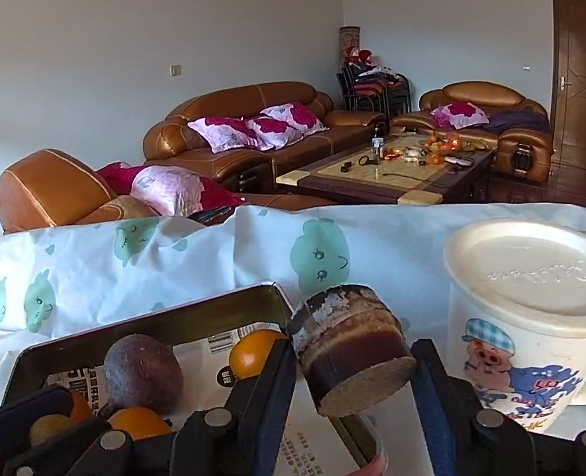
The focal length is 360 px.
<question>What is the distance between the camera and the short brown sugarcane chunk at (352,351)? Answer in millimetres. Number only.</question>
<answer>95</answer>
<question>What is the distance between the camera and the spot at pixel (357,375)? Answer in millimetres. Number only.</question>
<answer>91</answer>
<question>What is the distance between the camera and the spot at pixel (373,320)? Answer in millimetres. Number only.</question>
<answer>101</answer>
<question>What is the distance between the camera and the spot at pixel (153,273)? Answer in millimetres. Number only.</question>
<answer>275</answer>
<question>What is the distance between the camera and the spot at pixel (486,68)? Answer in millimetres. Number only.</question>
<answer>3287</answer>
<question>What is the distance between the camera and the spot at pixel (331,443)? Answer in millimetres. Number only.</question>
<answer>165</answer>
